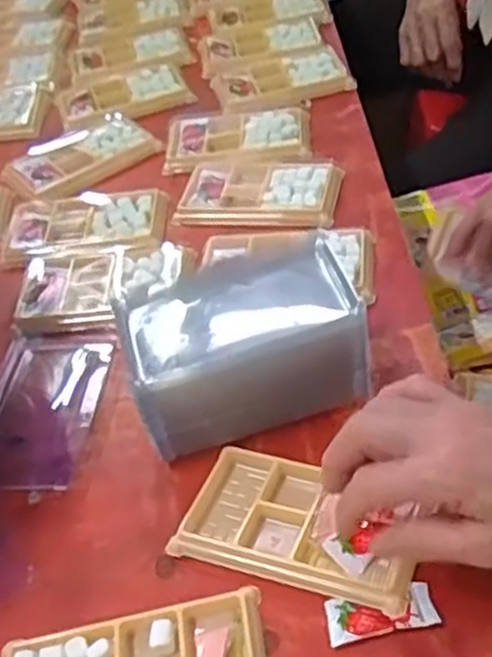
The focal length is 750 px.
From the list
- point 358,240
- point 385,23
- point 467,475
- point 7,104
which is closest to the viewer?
point 467,475

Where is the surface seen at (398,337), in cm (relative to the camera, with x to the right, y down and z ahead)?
(10.9, 0.7, 52.7)

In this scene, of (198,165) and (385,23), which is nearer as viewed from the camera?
(198,165)

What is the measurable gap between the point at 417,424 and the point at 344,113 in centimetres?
47.1

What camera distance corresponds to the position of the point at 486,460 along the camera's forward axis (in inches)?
12.80

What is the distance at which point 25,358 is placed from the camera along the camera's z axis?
1.859 ft

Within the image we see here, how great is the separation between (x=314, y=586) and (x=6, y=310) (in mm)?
357

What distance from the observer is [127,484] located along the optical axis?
18.44 inches

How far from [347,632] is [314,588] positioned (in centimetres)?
2.9

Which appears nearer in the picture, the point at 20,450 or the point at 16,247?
the point at 20,450

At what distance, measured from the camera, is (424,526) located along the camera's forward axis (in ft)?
1.11

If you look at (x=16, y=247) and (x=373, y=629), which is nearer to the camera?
(x=373, y=629)

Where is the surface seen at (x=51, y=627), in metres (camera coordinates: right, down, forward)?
(-0.106, 0.165, 0.410)

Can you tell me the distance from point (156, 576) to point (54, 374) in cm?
20.0

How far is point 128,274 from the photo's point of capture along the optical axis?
0.61 meters

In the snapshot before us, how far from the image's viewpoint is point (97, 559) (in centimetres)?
43.3

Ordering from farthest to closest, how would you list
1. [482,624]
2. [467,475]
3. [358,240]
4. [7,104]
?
[7,104], [358,240], [482,624], [467,475]

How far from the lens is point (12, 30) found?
97.7cm

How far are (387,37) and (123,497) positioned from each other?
42.09 inches

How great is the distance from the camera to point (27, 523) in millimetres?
463

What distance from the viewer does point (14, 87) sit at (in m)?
0.86

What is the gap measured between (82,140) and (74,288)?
0.689ft

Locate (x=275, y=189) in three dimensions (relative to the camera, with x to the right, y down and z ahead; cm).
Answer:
(2.7, -11.9, 65.9)
